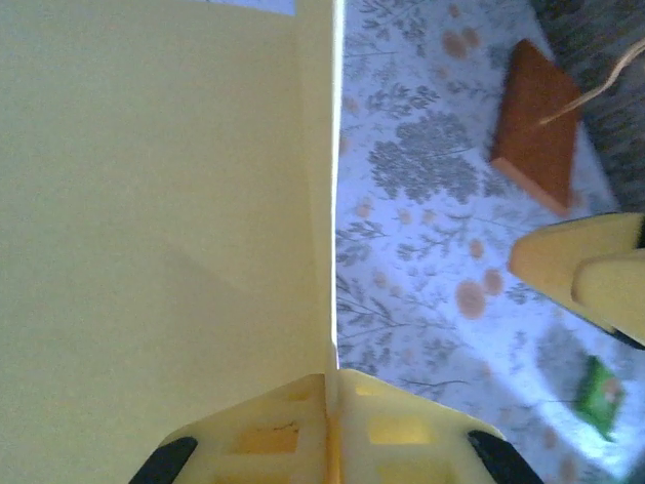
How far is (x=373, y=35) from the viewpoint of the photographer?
0.415 metres

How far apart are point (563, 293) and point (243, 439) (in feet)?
0.560

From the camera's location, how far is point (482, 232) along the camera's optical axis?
421 millimetres

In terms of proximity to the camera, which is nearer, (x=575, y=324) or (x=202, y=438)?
(x=202, y=438)

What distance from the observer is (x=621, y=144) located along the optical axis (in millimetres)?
601

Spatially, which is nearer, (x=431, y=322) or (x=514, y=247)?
(x=514, y=247)

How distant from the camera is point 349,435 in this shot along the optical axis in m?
0.063

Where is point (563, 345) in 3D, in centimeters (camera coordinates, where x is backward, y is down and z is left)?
(-43.9, 11.5, -26.9)

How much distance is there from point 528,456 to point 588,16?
2.023ft

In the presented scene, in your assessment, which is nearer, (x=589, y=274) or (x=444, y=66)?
(x=589, y=274)

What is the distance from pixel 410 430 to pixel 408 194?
13.01 inches

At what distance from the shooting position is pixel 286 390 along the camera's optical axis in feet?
0.265

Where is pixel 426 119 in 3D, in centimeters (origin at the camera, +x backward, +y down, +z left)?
(-42.2, -13.0, -11.0)

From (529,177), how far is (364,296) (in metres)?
0.263

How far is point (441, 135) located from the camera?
0.427 meters

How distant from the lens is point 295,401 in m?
0.076

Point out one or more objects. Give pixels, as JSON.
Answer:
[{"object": "paper", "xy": [158, 202]}]

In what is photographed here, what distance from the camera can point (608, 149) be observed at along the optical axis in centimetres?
61.6
